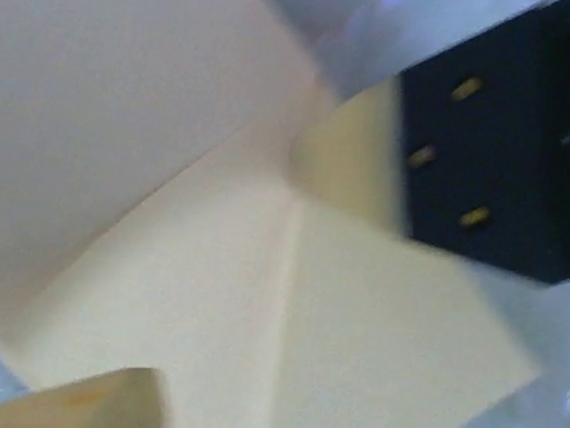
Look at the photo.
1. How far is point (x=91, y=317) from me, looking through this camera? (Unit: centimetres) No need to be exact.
Approximately 14 centimetres.
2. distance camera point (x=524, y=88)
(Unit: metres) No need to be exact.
Approximately 0.12 metres.
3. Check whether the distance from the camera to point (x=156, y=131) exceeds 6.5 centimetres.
Yes.
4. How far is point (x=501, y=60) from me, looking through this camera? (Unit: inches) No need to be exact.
Approximately 5 inches.
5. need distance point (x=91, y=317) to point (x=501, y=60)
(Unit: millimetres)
Approximately 106 millimetres.
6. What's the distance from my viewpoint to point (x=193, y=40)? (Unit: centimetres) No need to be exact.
Approximately 15 centimetres.
